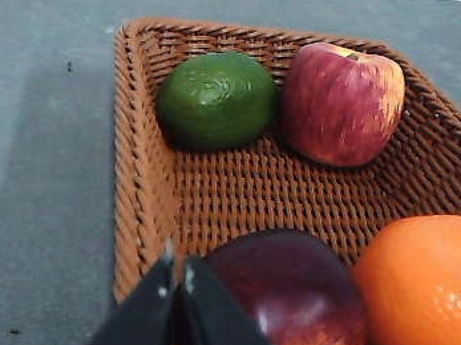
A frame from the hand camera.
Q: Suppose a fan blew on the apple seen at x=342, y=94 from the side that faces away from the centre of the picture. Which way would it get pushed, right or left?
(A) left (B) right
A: A
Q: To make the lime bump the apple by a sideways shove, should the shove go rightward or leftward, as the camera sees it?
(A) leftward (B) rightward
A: B
